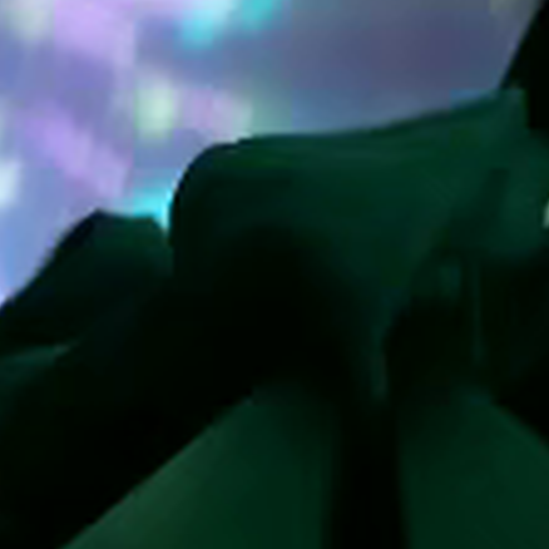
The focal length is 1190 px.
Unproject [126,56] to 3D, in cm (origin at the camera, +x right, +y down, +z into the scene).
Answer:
(-11.0, -16.1, 87.6)

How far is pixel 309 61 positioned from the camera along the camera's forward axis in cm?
89.9

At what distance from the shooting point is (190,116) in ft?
2.801

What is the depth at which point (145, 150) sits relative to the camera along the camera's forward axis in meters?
0.831

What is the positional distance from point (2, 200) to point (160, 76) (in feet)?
0.514

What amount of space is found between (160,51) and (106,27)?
0.046 metres

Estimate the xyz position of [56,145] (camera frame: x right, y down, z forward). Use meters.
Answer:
(-0.150, -0.089, 0.822)

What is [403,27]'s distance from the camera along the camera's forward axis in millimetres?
932

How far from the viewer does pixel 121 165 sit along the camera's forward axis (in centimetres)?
82.2

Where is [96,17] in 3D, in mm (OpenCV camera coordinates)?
(-134, -194, 893)

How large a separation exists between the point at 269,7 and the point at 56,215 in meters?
0.258

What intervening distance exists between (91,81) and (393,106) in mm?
223

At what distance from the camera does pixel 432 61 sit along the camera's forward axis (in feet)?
3.009

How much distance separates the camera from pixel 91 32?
88.4 centimetres

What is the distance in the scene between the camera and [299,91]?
88.1 cm

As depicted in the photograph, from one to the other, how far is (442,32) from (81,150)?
1.016ft

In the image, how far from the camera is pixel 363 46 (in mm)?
915
